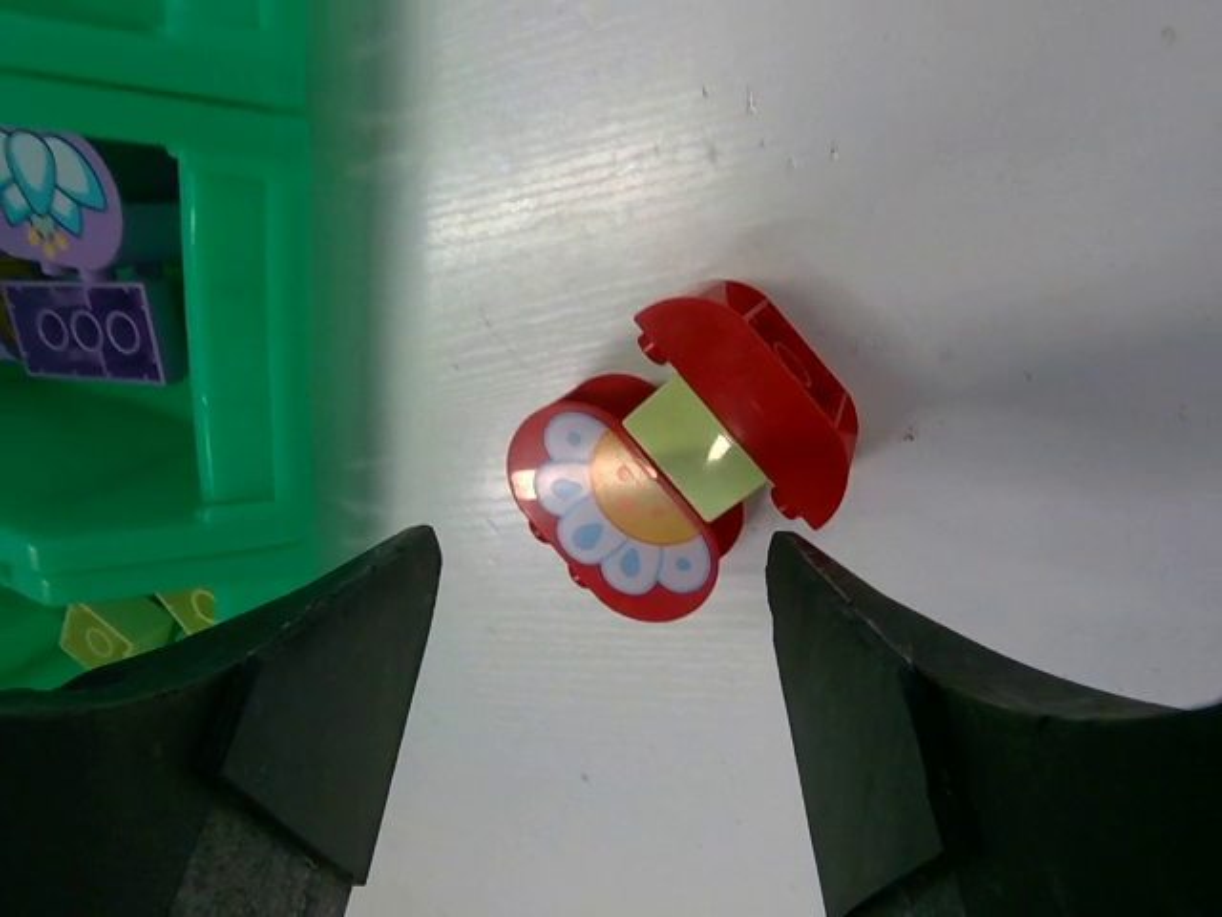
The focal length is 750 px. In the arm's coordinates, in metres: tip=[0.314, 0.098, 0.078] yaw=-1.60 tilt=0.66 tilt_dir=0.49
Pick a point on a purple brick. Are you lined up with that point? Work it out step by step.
Purple brick: at (79, 329)
Spot straight below the gripper: (657, 490)
Gap right in the image ≈ -0.197 m
Gap up in the image ≈ 0.028 m
Image right, in the arm's axes = (cos(yaw), sin(yaw)) = (cos(-1.60), sin(-1.60)) = (-0.029, -1.000)
Image up, in the arm's axes = (-sin(yaw), cos(yaw)) = (1.000, -0.029)
Move = gap right · image right + gap up · image up = -0.197 · (-0.029, -1.000) + 0.028 · (1.000, -0.029) = (0.034, 0.196) m
Target = tip + move = (0.314, 0.098) + (0.034, 0.196) = (0.348, 0.294) m
Distance to move = √(0.034² + 0.196²) = 0.199 m
Lined up (within 0.02 m)? 0.199 ≥ 0.02, so no
